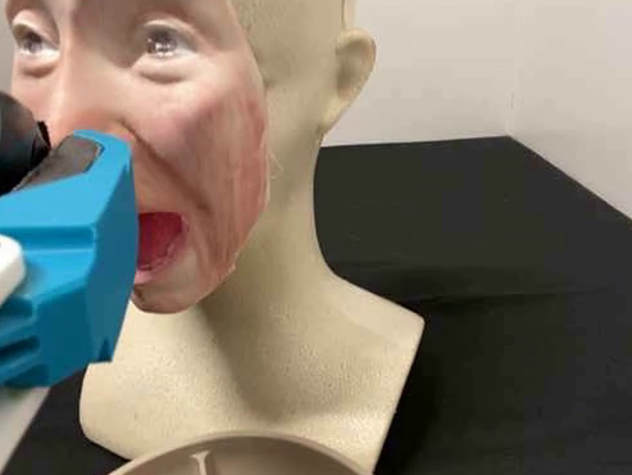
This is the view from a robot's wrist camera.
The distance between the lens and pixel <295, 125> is 26.3 cm.
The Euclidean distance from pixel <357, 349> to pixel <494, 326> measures 17.0 cm.
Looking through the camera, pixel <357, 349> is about 33.0 cm away.
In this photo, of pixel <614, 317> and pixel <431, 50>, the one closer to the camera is pixel <614, 317>.
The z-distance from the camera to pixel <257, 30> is 22.9 cm.
